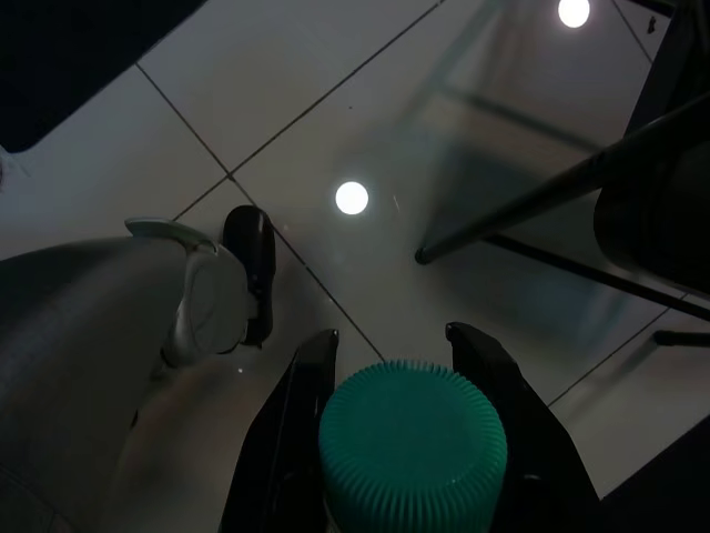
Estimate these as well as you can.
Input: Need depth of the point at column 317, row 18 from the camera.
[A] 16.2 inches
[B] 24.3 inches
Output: B
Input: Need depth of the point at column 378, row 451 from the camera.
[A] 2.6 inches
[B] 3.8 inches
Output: A
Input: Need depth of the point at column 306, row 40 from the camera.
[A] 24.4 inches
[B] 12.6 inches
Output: A
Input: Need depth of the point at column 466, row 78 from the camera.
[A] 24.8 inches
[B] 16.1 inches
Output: A
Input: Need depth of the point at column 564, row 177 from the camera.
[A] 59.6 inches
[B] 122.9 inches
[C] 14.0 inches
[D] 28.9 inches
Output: C
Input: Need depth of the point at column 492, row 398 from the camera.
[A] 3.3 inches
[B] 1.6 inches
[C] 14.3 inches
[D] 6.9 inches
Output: A
